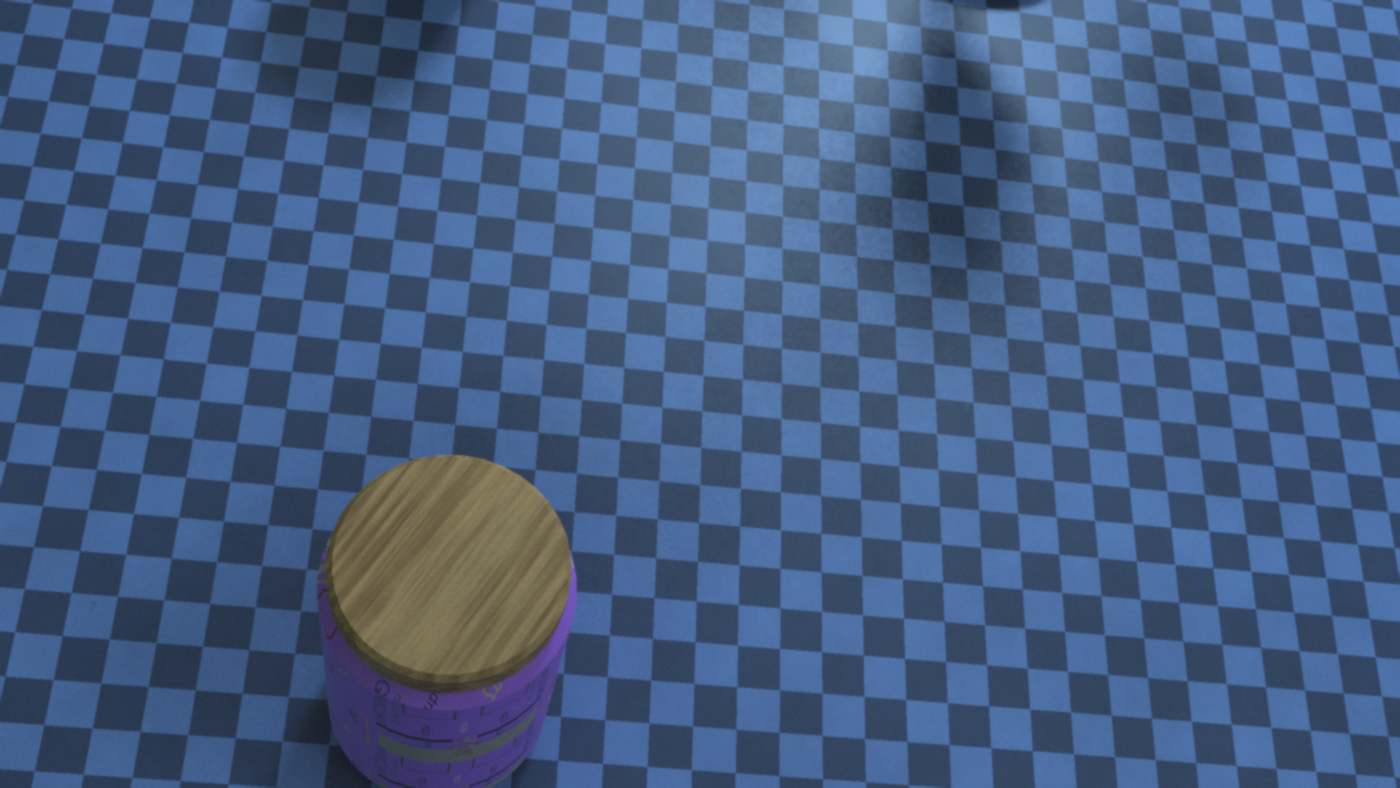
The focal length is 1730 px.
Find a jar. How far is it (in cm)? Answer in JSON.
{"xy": [443, 622], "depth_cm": 53.9}
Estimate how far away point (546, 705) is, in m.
0.628
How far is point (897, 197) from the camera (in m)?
0.818
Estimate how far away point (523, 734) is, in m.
0.618
